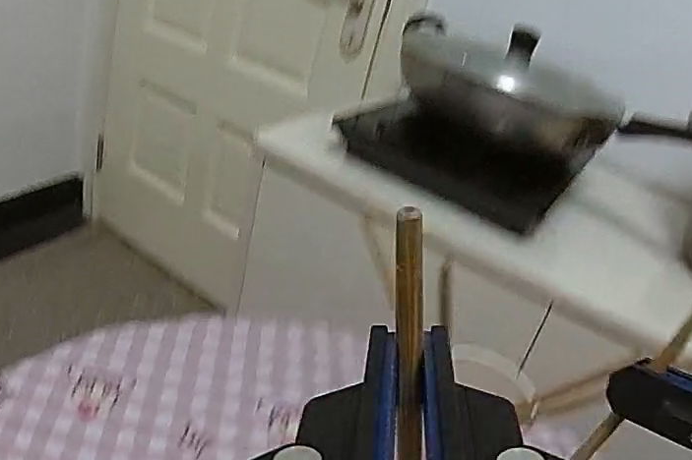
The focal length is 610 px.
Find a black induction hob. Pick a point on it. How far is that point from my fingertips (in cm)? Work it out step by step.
Where the fingertips would meet: at (409, 351), depth ~ 13.1 cm
Black induction hob: at (511, 188), depth ~ 69.4 cm
Ahead = object depth - fingertip depth = 69.4 - 13.1 = 56.3 cm
Right of the fingertips ~ 11.6 cm
Down from the fingertips ~ -4.0 cm
Distance = sqrt(ahead**2 + right**2 + down**2) = sqrt(56.3**2 + 11.6**2 + (-4.0)**2) = 57.6 cm
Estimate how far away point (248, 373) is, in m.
0.463
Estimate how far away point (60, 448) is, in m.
0.335
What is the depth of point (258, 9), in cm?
125.9
